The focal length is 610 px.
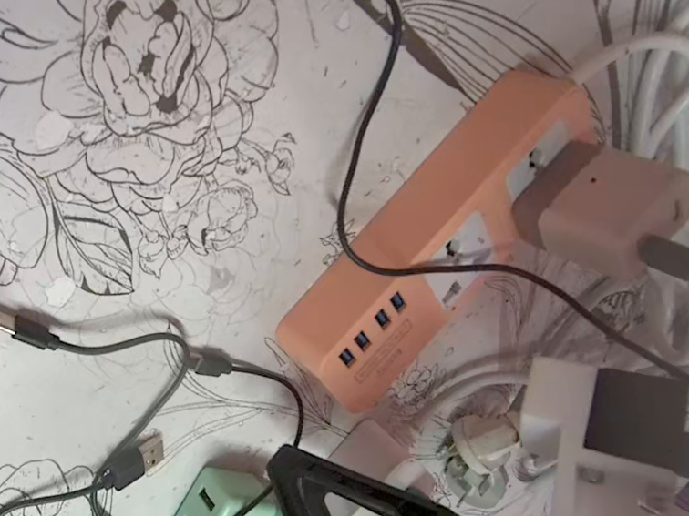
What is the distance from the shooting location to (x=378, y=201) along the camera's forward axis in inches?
12.00

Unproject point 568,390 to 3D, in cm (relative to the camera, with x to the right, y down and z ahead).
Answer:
(7.6, 4.7, 27.2)

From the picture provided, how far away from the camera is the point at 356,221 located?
0.984 ft

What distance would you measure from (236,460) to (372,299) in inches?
4.14

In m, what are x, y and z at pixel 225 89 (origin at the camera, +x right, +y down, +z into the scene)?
(-0.043, -0.058, 0.225)

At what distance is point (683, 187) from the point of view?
0.972ft

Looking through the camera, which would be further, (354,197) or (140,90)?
(354,197)

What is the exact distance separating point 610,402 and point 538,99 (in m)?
0.12

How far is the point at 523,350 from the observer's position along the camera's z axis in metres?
0.45

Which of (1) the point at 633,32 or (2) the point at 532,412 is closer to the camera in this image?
(2) the point at 532,412

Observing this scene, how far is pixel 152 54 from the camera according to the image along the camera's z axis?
0.20 metres

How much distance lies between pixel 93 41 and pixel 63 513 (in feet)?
0.63

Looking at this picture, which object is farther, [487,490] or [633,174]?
[487,490]

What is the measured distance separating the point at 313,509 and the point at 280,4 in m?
0.19

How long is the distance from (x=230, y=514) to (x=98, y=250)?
5.85 inches

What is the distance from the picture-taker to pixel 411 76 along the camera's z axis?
28.5cm

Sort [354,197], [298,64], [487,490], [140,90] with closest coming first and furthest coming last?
[140,90] → [298,64] → [354,197] → [487,490]

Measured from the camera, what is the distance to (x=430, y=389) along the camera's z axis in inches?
15.73

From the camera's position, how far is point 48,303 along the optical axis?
20.7cm

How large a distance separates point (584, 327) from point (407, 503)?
253mm

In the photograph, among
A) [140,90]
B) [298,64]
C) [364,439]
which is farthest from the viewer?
[364,439]

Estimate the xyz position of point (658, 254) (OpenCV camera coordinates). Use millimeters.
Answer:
(108, 0, 288)

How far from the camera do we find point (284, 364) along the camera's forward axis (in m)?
0.31
